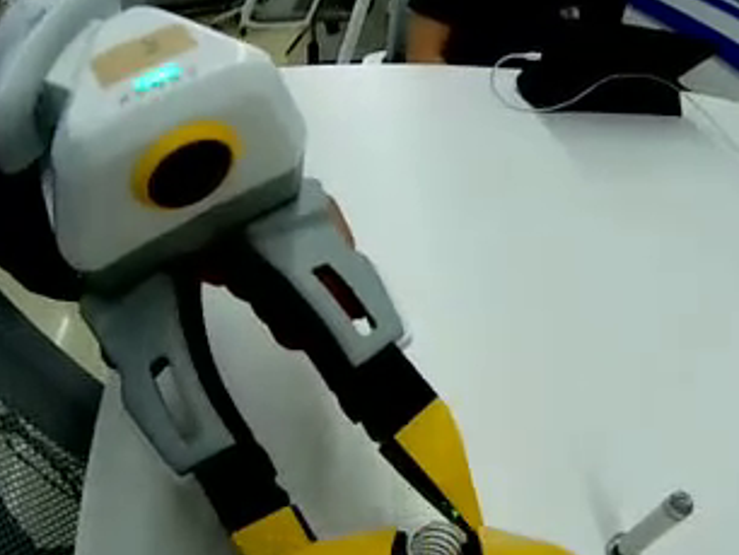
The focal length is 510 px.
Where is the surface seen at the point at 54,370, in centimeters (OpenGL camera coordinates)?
(-17.1, -4.7, -23.2)

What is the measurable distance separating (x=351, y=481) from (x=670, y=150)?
48.3 centimetres

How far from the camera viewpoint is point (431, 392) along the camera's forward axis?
154 mm

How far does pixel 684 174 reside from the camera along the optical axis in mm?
436

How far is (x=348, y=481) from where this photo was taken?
21.9cm

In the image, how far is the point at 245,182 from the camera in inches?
5.41

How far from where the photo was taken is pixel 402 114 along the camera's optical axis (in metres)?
0.498

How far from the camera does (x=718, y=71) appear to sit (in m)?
2.391

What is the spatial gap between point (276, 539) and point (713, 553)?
8.03 inches

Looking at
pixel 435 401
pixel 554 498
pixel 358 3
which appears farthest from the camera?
pixel 358 3

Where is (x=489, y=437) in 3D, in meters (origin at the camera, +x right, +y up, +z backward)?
(0.057, -0.079, -0.236)

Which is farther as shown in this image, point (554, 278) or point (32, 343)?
point (554, 278)

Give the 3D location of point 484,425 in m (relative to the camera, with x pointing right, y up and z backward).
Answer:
(0.056, -0.074, -0.241)

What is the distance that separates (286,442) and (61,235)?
15.6 cm

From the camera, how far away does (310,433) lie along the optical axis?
23.9 centimetres

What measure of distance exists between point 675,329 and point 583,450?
4.77 inches

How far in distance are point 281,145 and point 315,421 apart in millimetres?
152

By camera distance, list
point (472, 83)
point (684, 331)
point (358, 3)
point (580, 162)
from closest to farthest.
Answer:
point (684, 331) < point (580, 162) < point (472, 83) < point (358, 3)

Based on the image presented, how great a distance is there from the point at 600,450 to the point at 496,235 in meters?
0.175

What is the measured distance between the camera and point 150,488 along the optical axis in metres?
0.213

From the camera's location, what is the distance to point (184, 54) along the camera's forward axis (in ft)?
0.344

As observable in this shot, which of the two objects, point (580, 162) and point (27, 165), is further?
point (580, 162)

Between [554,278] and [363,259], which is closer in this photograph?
[363,259]
